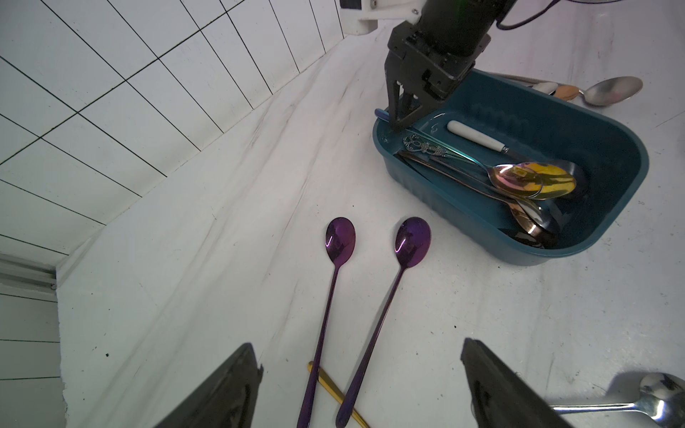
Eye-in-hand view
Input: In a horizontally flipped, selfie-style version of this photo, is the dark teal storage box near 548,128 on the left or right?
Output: Left
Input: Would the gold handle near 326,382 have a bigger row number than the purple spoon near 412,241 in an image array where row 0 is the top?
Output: Yes
